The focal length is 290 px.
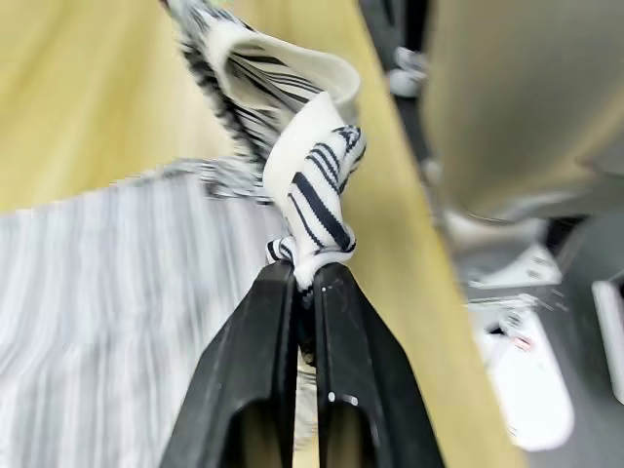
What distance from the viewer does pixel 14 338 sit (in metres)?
0.23

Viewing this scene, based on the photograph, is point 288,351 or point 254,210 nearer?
point 288,351

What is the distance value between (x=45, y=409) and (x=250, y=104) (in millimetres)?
251

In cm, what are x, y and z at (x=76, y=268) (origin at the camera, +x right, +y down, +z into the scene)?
(-20.9, 1.6, 26.0)

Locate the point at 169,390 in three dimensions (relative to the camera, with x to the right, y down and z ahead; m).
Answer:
(-0.099, 0.096, 0.202)

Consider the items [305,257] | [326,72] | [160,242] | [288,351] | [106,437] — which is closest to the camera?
[288,351]

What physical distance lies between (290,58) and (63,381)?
0.26 metres

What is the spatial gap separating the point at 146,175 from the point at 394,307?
0.28m

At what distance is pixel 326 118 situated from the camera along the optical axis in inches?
4.50

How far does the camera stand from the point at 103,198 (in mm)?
299

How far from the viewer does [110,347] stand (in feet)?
0.72

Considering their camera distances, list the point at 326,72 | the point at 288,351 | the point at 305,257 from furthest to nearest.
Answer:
the point at 326,72 → the point at 305,257 → the point at 288,351

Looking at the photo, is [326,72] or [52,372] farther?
[52,372]

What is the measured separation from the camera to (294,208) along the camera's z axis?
3.61 inches

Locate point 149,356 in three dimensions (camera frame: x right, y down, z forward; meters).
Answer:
(-0.119, 0.077, 0.214)

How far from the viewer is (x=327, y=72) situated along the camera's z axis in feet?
0.43

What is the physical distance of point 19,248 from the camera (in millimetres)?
280

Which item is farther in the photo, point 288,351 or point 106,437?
point 106,437

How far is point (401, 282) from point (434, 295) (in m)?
0.03

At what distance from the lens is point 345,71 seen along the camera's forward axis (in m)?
0.13

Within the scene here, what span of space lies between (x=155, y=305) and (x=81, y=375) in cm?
6.7

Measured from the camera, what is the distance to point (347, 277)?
75mm

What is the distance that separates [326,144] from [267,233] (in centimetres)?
14.7
